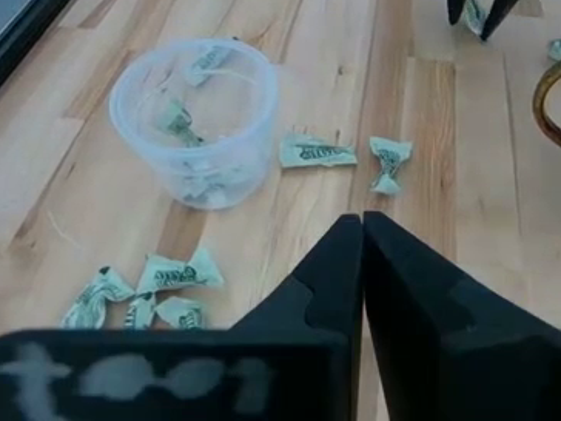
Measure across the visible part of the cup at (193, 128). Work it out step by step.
Actual size ~ 11.4 cm
Edge pixels: (193, 40), (193, 205)
Size in pixels = 205 - 40 = 165 px
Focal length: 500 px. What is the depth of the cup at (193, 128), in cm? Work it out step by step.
Distance from the camera = focal length * actual size / size in pixels = 500 * 11.4 / 165 = 34.5 cm
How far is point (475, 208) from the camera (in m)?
0.357
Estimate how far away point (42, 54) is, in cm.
46.7
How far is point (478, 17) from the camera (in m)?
0.492
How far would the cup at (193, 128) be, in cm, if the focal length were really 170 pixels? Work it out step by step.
Distance from the camera = focal length * actual size / size in pixels = 170 * 11.4 / 165 = 11.7 cm
